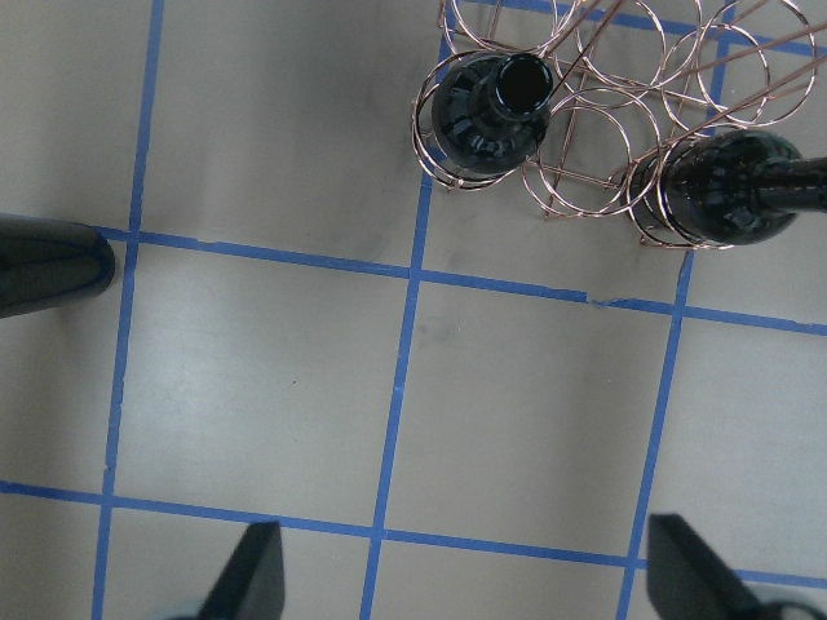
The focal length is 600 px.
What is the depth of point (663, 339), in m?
0.536
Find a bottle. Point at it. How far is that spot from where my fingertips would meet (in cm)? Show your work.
Where the fingertips would meet: at (461, 530), depth ≈ 16.0 cm
Bottle: at (492, 103), depth ≈ 27.3 cm
Forward = object depth - fingertip depth = 27.3 - 16.0 = 11.3 cm
Right of the fingertips ≈ 2.2 cm
Down from the fingertips ≈ -15.2 cm
Straight-line distance = √(forward² + right² + down²) = √(11.3² + 2.2² + (-15.2)²) = 19.1 cm
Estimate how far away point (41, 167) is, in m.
0.504
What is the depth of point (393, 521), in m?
0.546
